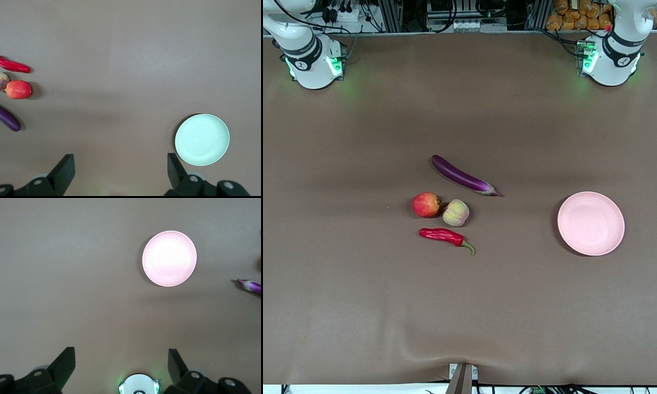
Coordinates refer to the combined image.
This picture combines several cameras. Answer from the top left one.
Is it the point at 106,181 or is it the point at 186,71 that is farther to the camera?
the point at 106,181

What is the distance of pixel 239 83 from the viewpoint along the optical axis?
2.072 ft

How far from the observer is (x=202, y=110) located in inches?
25.56

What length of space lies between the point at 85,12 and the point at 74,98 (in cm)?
33.3

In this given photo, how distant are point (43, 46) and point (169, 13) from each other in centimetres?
50.0

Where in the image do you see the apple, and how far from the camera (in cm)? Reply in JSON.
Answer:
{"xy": [18, 89], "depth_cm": 56.3}

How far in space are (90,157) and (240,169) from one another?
25.92 inches

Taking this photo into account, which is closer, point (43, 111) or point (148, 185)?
point (43, 111)

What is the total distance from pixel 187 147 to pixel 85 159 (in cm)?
43.7

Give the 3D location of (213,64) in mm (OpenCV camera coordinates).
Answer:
(326, -136, 621)

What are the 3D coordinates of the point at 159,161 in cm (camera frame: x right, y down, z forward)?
(12.2, 27.2, 68.1)

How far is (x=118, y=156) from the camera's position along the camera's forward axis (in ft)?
2.218

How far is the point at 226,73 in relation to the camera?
62.6cm

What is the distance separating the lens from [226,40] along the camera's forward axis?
60.7cm

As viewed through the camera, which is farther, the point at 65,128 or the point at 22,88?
the point at 65,128

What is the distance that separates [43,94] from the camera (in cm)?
63.4

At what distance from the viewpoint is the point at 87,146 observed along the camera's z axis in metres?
0.669

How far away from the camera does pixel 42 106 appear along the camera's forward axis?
641 mm
